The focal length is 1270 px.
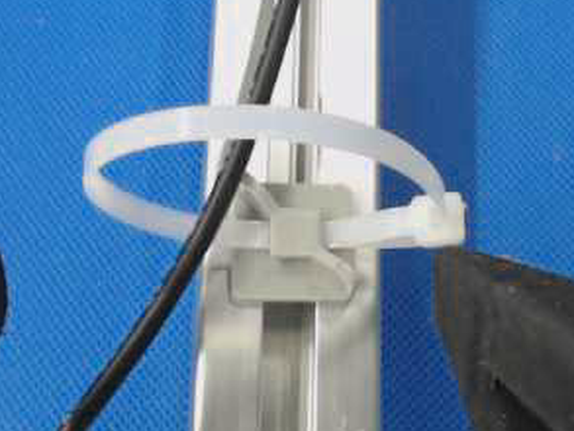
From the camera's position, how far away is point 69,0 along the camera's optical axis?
250mm

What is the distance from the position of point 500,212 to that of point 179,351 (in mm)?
65

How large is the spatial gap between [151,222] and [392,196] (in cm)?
6.2

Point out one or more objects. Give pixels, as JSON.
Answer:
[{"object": "wire", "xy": [143, 332]}]

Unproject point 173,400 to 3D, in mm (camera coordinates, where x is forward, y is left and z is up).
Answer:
(219, 20, -32)

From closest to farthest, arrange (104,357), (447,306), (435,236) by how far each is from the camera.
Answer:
(447,306) → (435,236) → (104,357)

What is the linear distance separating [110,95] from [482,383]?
12.5 cm

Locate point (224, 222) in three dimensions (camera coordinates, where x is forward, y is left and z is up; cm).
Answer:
(19.6, 1.0, -0.1)

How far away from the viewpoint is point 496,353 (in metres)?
0.131

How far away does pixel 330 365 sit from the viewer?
7.78 inches

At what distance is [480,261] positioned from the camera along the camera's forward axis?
0.140 meters

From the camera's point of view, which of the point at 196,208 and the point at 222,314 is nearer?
the point at 222,314

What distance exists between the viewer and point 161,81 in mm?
244

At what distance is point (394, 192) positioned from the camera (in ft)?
0.780

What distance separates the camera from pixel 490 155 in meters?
0.242

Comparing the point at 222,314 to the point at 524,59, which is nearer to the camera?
the point at 222,314

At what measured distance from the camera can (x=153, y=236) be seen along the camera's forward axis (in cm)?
23.1
